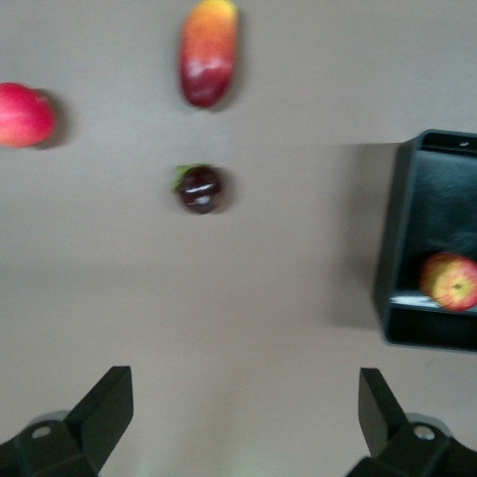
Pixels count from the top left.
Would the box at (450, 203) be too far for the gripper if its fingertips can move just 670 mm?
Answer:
no
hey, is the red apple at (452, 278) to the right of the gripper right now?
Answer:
yes
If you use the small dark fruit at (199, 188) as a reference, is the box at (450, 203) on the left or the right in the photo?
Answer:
right
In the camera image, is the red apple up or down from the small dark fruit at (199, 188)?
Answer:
down
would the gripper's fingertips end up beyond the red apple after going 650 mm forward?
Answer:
yes
